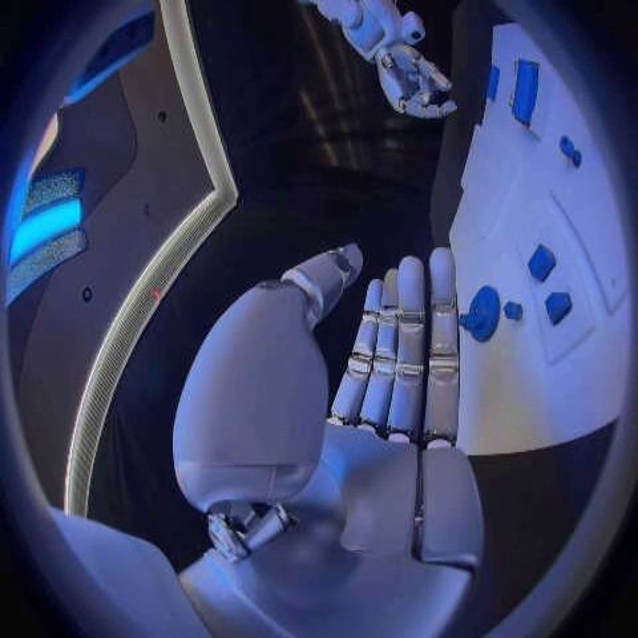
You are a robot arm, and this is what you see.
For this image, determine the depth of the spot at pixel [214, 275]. 1.044 m.
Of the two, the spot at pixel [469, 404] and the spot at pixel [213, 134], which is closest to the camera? The spot at pixel [469, 404] sits closer.
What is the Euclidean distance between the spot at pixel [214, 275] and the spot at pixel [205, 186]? The distance is about 0.747 m.
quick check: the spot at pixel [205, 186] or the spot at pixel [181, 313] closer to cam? The spot at pixel [181, 313] is closest.
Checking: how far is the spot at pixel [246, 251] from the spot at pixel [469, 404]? Best guess: 1.182 m.
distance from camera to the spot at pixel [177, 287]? I'd say 1.095 m.
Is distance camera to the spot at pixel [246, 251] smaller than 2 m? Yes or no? yes
